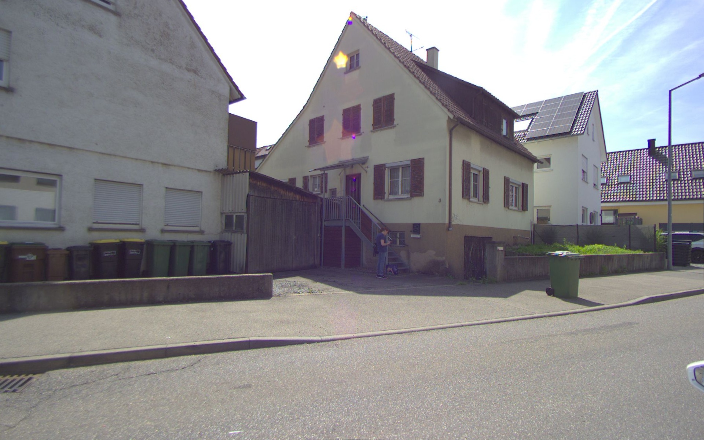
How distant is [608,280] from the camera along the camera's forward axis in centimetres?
1114

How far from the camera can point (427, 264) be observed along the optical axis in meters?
12.7

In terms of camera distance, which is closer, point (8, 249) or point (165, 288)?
point (165, 288)

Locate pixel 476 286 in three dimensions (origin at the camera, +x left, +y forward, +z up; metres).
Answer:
(-3.23, 9.54, -1.63)

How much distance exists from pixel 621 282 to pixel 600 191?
2317cm

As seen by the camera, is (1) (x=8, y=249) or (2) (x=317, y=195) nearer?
(1) (x=8, y=249)

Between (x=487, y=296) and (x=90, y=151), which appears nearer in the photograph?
(x=487, y=296)

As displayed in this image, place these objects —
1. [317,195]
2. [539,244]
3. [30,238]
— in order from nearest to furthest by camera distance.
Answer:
[30,238] < [317,195] < [539,244]

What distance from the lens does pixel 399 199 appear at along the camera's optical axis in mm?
13485

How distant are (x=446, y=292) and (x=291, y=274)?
5559 millimetres

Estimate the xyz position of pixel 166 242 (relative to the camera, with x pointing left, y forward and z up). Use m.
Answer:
(5.45, 10.47, -0.56)

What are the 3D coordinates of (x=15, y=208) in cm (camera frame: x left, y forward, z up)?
(800, 850, 32)

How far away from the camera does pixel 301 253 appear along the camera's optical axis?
13865mm

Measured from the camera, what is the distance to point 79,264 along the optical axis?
891cm

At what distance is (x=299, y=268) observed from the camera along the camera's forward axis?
542 inches

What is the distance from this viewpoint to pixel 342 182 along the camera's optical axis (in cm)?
1396

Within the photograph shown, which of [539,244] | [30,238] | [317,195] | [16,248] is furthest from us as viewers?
[539,244]

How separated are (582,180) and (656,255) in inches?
280

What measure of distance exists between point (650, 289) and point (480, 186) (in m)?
6.51

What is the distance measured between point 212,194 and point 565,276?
1088cm

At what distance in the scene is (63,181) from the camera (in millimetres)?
9084

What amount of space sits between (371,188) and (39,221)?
33.4 ft

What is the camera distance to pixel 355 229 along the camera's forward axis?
13.6m
